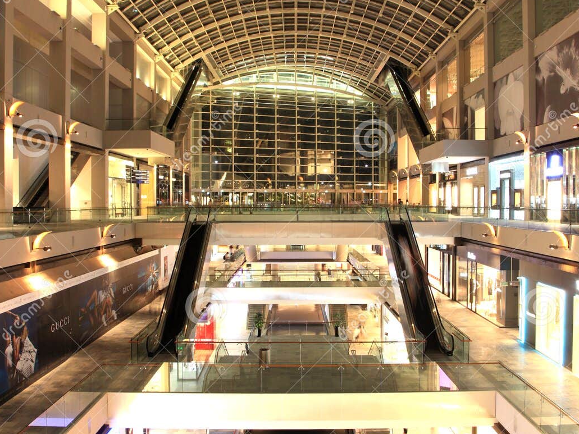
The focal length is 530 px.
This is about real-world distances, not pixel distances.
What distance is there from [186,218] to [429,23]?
20.0 meters

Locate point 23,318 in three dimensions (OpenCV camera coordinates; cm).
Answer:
(-693, 264, 1368)

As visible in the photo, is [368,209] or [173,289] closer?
[173,289]

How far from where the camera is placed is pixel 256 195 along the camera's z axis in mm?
45945

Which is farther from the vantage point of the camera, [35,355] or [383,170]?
[383,170]

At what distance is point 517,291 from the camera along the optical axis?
18.7m

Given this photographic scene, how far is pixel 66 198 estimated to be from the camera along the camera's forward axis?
71.3 feet

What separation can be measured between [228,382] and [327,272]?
987 cm

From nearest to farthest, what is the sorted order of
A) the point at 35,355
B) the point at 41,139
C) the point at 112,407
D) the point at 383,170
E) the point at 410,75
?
the point at 112,407 < the point at 35,355 < the point at 41,139 < the point at 410,75 < the point at 383,170

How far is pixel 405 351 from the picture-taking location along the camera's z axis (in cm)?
1211

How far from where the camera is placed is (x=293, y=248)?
1802 inches

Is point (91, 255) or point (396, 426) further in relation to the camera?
point (91, 255)

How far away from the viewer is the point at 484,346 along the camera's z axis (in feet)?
54.0

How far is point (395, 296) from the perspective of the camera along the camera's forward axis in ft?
54.8

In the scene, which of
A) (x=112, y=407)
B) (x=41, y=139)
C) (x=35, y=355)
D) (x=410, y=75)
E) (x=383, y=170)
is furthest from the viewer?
(x=383, y=170)

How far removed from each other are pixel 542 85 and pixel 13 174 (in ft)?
69.2

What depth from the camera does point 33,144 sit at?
21.2 meters

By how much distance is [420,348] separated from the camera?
41.0 feet

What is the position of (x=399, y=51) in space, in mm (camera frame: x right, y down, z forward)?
(7763, -11642, 37646)

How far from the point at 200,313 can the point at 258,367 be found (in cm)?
631

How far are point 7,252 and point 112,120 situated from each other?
50.7 feet

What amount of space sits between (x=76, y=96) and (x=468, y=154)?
18729 millimetres

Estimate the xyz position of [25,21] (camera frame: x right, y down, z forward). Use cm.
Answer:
(-928, -688, 1885)
